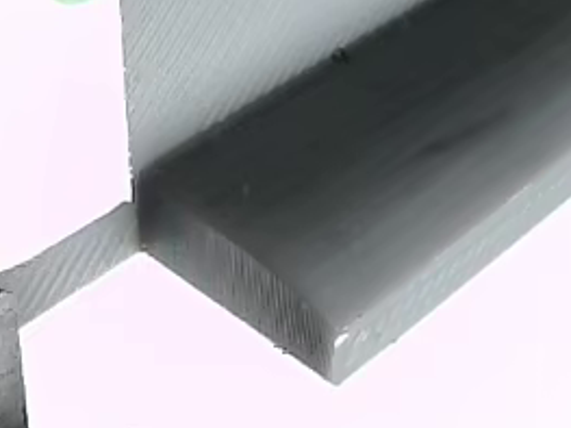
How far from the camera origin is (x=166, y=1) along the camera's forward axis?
109mm

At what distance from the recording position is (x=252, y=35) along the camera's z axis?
12.0 centimetres

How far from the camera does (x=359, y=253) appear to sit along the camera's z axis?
115mm

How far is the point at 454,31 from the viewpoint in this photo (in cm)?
13.8

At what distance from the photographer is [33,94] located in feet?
0.330

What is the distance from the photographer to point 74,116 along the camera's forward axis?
0.105 m

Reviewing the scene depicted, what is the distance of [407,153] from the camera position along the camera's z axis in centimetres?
12.4

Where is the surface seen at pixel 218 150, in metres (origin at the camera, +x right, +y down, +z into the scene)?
(-0.005, -0.005, 0.120)

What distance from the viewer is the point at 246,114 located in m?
0.124

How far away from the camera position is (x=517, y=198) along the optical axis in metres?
0.124

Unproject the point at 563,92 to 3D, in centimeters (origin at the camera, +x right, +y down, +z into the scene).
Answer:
(2.5, -1.1, 13.3)
